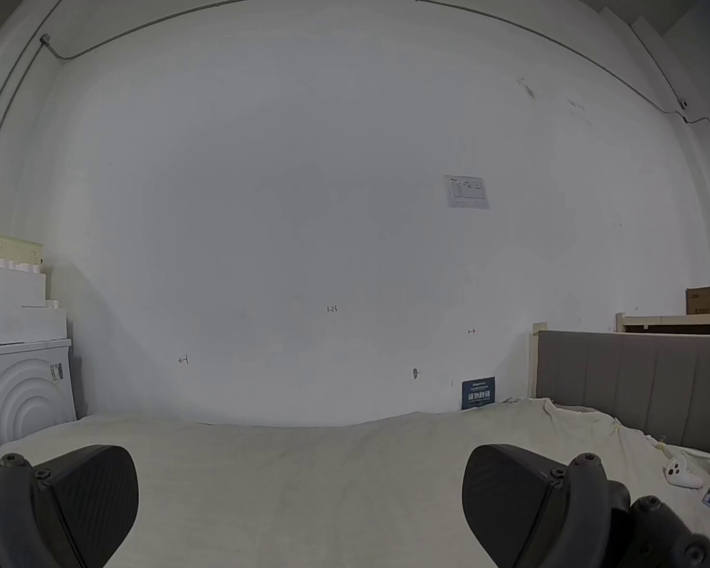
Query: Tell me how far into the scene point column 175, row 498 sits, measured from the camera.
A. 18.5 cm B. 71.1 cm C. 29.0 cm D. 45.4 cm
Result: D. 45.4 cm
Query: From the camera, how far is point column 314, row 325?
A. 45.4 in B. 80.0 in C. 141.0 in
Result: A. 45.4 in
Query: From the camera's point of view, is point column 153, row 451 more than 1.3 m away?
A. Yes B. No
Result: B. No
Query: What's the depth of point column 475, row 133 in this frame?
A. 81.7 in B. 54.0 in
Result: B. 54.0 in
